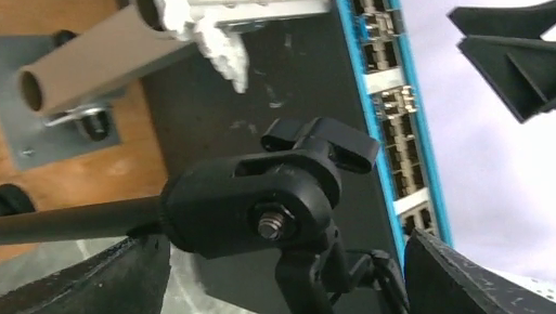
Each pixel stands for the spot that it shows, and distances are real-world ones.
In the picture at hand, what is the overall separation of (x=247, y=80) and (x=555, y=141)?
661mm

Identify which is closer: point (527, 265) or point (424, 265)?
point (424, 265)

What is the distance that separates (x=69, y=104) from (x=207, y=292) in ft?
0.83

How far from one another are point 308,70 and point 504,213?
719 millimetres

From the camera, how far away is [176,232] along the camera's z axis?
0.12 metres

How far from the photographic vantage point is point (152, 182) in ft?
1.51

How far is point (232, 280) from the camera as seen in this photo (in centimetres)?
43.3

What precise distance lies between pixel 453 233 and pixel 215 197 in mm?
873

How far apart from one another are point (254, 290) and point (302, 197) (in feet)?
1.05

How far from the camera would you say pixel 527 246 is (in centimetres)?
83.2

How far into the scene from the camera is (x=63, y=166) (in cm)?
38.5

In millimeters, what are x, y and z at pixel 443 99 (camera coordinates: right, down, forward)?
(299, -104, 831)

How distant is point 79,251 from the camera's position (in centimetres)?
39.7

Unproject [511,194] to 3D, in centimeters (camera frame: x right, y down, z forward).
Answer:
(42.3, 6.8, 82.1)

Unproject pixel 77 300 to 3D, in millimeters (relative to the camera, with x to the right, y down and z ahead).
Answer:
(-38, 27, 89)

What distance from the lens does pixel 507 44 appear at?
0.35 m

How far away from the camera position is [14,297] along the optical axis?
0.09 meters

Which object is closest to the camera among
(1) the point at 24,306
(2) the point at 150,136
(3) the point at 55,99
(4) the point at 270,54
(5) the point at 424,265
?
(1) the point at 24,306

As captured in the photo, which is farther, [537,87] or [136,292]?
[537,87]

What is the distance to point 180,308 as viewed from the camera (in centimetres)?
47.4

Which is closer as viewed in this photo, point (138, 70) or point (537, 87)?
point (138, 70)

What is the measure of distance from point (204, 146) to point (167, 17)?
245 millimetres

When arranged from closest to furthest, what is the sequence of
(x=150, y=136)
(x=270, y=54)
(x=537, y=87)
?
(x=270, y=54) → (x=537, y=87) → (x=150, y=136)
